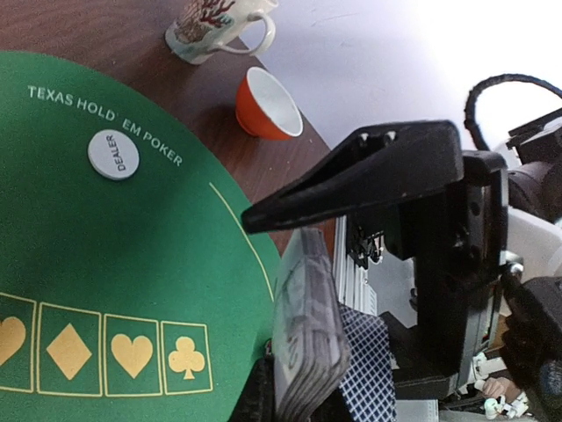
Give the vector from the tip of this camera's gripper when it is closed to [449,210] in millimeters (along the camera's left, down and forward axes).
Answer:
(-73, -56, 30)

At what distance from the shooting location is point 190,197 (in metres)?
0.269

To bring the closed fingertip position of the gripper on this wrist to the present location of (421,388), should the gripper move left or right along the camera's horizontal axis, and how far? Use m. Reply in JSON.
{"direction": "right", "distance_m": 0.062}

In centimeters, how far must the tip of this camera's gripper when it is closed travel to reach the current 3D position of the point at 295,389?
3.6

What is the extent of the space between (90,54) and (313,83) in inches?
19.27

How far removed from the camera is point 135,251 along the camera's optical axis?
20.2 cm

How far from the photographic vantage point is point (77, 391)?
0.413 feet

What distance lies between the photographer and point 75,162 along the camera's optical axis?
0.182 metres

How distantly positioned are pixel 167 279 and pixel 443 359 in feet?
0.652

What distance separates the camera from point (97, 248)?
0.177 m

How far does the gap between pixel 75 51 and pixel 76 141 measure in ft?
0.365

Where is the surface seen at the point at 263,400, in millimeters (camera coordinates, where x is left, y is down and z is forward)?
(7, 46, 65)

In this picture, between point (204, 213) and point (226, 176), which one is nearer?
point (204, 213)

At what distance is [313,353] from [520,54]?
30.18 inches

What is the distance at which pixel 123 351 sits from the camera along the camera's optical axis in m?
0.163

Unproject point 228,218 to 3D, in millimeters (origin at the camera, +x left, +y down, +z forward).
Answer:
(63, -1, 303)

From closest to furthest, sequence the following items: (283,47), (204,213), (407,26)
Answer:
(204,213), (407,26), (283,47)

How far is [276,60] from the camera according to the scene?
1.940ft

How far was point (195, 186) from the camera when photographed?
0.281 m

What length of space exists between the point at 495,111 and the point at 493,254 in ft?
2.218

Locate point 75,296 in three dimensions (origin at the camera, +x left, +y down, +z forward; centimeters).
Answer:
(13.8, 4.9, 15.1)

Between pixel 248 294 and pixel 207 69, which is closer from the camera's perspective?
pixel 248 294

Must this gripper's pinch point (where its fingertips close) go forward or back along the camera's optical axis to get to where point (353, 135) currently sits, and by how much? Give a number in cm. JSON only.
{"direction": "forward", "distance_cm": 2.9}

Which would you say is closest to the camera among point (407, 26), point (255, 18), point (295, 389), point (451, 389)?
point (295, 389)

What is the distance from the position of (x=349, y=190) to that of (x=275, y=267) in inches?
10.00

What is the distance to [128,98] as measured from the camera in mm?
244
